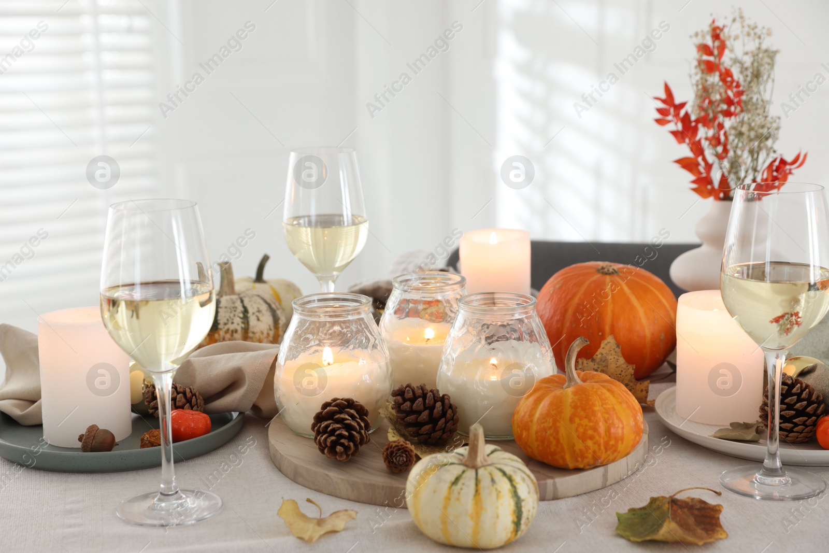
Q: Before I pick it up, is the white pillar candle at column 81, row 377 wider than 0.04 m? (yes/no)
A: Yes.
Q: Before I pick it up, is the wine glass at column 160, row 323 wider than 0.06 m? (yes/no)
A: Yes.
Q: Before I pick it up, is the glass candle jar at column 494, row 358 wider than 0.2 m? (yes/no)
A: No.
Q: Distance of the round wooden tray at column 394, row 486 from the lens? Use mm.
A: Around 908 mm.
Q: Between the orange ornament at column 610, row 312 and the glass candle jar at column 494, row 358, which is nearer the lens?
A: The glass candle jar.
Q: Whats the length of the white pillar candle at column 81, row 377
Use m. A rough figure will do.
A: Around 0.11 m.
